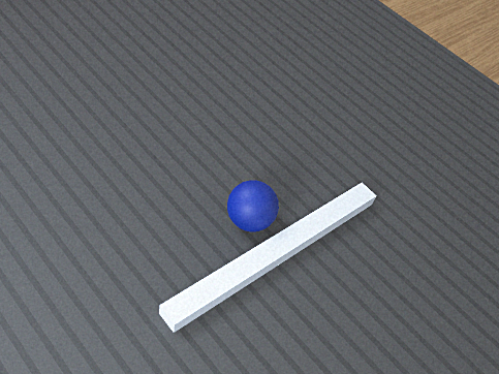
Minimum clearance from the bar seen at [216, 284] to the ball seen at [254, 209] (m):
0.008
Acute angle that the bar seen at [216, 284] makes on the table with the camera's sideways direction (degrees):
40
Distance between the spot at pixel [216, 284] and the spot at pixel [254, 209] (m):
0.062
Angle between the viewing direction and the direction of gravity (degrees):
41
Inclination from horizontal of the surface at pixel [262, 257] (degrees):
0
